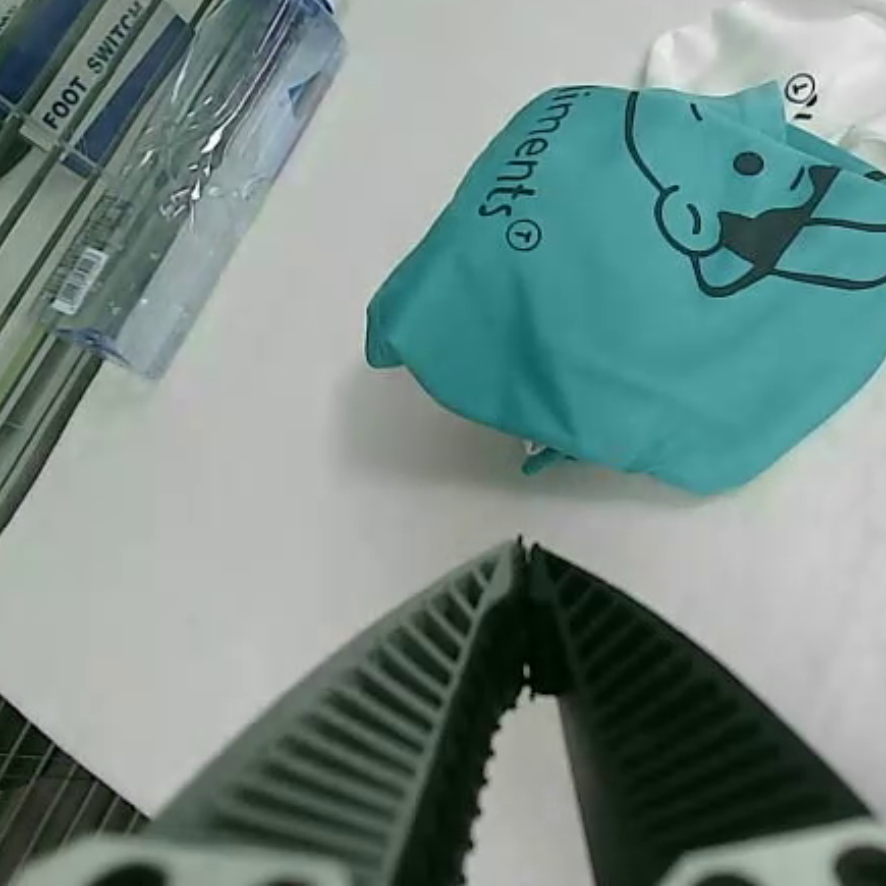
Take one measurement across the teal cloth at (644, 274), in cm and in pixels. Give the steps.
Real size ≈ 16.1 cm
Opposite edges: (479, 157), (834, 410)
Size in the image = √((834 − 479)² + (410 − 157)²) = 436 px
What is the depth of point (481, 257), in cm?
31.0
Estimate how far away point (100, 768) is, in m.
0.374
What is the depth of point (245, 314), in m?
0.455
